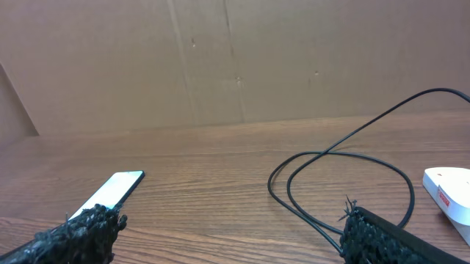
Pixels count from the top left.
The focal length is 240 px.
Q1. If the frame stays fixed, which way must the picture move to put the white adapter at pixel (x=446, y=180) in the centre, left or right?
A1. left

Q2. If the phone at pixel (x=111, y=194) were pushed to the left in the image, would it end up nearer the photo's centre?
A2. no

Q3. Suppose the image were accidentally flipped horizontally. Would the white adapter at pixel (x=446, y=180) then show up to the right or left of the phone at pixel (x=111, y=194)?
A3. left

